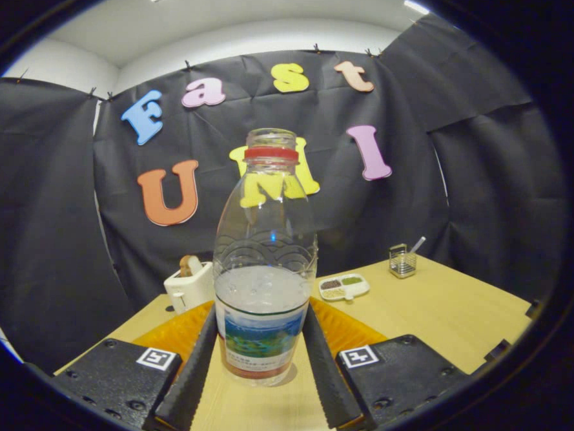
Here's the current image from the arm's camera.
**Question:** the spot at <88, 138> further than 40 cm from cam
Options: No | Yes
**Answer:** Yes

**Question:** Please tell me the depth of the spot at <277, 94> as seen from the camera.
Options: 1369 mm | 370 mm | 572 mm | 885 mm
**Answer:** 885 mm

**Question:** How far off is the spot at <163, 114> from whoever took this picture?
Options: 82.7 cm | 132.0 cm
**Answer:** 82.7 cm

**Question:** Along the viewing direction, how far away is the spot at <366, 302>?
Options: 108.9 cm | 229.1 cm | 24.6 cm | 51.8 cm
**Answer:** 51.8 cm

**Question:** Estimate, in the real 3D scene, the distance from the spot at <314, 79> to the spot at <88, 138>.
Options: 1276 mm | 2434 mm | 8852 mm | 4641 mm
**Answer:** 1276 mm

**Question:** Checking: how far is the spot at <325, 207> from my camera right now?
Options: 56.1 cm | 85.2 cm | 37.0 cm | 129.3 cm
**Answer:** 85.2 cm

